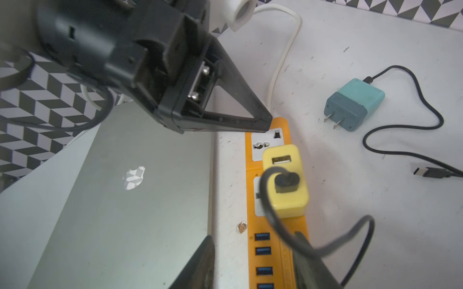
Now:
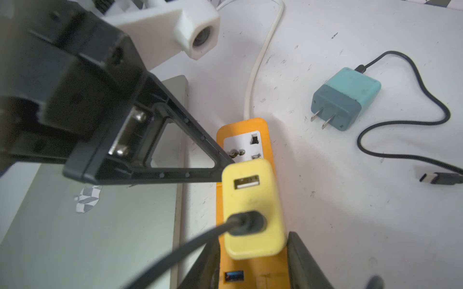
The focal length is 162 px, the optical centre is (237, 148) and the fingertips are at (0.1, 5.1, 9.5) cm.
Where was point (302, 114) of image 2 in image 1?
[316, 116]
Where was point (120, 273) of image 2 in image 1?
[164, 236]
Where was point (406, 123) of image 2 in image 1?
[406, 127]
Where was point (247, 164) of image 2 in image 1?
[281, 147]
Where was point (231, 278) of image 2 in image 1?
[260, 238]
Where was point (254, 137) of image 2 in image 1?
[276, 133]
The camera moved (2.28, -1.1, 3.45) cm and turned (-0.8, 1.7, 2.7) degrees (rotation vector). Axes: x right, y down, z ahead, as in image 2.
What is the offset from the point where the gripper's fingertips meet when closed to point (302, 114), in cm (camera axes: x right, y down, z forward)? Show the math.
Match in image 1: (316, 116)
Lens distortion: small
Without the rotation = (316, 116) rotated by (0.8, -1.7, -2.7) degrees = (309, 111)
Shift in x = 309 - 302 = 7 px, too small to triangulate
Estimated depth: about 18.5 cm
Right of the camera: about 7.4 cm
Down from the camera: about -3.6 cm
From the fingertips = (right, down, depth) - fingertips = (7.4, -3.6, 18.5) - (0.1, 5.1, 9.5) = (7.3, -8.7, 9.0) cm
If I closed now, would that point be between the fingertips? no
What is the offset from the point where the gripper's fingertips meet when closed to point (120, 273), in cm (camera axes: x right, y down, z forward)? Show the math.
Match in image 1: (164, 236)
Lens distortion: small
Without the rotation = (164, 236) rotated by (0.8, -1.7, -2.7) degrees = (163, 238)
Shift in x = 163 - 120 = 43 px
Pixels from centre = 163 - 237 = -74 px
Depth = (focal length * move right - pixels from centre * move ahead) / shift = (162 * 2.28 - (-74) * 3.45) / 43 = (369.36 - (-255.3)) / 43 = 624.66 / 43 = 14.5 cm
Right of the camera: about -10.6 cm
Down from the camera: about 10.5 cm
From the fingertips = (right, down, depth) - fingertips = (-10.6, 10.5, 14.5) - (0.1, 5.1, 9.5) = (-10.7, 5.4, 5.0) cm
If I closed now, would that point be between the fingertips? no
